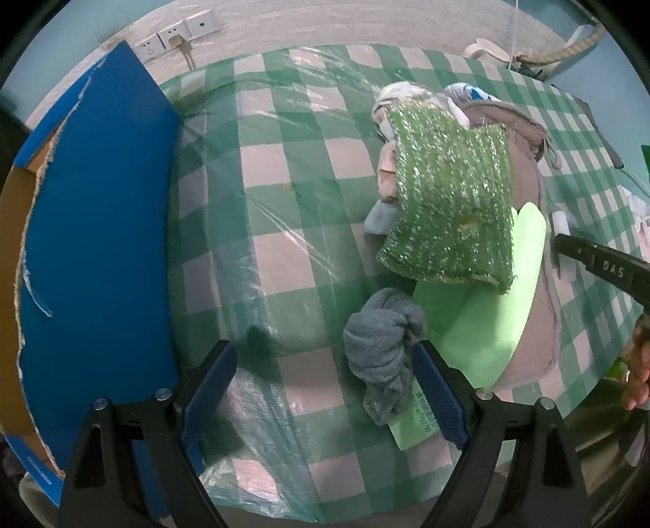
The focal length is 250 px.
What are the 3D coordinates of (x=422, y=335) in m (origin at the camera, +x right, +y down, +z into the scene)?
(0.051, 0.031, 0.116)

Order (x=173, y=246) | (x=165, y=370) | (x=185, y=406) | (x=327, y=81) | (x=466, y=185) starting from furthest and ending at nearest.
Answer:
(x=327, y=81) → (x=173, y=246) → (x=165, y=370) → (x=466, y=185) → (x=185, y=406)

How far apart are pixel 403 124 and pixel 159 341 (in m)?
0.189

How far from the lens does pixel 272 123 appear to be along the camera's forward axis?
0.506ft

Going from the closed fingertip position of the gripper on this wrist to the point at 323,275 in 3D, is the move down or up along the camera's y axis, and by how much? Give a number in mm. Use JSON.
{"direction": "up", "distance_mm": 34}

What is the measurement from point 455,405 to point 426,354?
0.098 ft

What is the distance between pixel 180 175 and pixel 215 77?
108 mm

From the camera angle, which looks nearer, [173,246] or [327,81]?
[173,246]

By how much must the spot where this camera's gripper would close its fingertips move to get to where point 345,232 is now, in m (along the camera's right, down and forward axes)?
(0.014, -0.059, 0.015)

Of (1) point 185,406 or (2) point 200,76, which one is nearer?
(1) point 185,406

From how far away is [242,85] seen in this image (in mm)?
158

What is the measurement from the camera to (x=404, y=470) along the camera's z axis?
0.376ft

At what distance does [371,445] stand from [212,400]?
97 mm

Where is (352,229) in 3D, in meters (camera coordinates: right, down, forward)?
(0.018, -0.027, 0.147)

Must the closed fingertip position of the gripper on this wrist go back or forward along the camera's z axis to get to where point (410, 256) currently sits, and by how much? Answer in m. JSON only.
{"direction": "back", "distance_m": 0.036}

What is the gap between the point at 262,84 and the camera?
160 mm

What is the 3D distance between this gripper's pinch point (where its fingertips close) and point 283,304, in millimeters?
28

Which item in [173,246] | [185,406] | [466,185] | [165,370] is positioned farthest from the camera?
[173,246]

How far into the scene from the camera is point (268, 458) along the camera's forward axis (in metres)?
0.116

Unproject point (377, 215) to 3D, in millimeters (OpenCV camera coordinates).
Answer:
(33, -35, 143)

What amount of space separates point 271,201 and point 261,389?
0.354ft

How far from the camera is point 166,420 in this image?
0.054 metres

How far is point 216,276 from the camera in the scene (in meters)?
0.136

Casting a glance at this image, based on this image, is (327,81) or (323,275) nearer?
(323,275)

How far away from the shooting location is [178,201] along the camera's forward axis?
0.151m

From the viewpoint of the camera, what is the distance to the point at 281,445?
0.384 feet

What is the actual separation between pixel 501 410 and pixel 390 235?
0.079 metres
